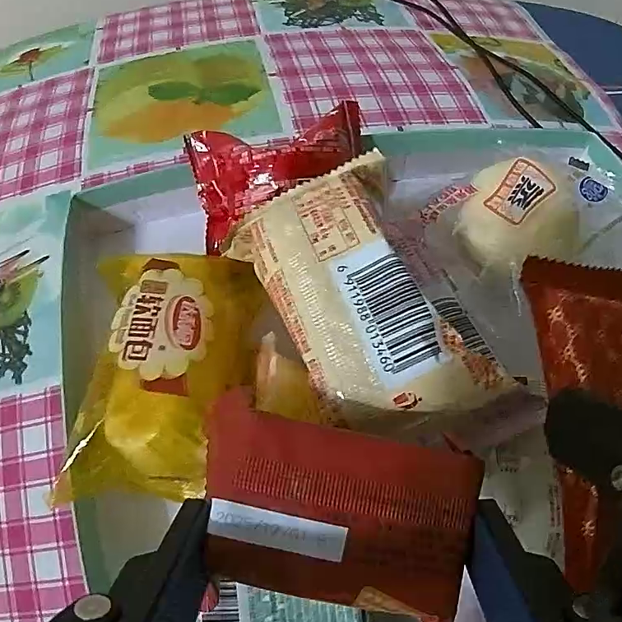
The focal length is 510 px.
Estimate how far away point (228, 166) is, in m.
0.191
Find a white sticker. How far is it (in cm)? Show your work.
Position in the image: (239, 522)
Edges: (210, 515), (344, 545)
Span in pixels = sqrt((344 - 210)^2 + (545 - 515)^2) = 137 px
Actual span ≈ 3.0 cm
Depth = focal length * actual span / span in pixels = 510 * 3.0 / 137 = 11.2 cm
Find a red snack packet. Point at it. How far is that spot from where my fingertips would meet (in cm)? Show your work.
Where the fingertips would meet: at (335, 512), depth ≈ 13.1 cm
Red snack packet: at (331, 514), depth ≈ 10.8 cm
Ahead = object depth - fingertip depth = 10.8 - 13.1 = -2.3 cm
Right of the fingertips ≈ -0.1 cm
Down from the fingertips ≈ -0.5 cm
Distance = sqrt(ahead^2 + right^2 + down^2) = sqrt((-2.3)^2 + (-0.1)^2 + (-0.5)^2) = 2.4 cm
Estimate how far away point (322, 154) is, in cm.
19.1
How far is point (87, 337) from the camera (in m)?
0.190
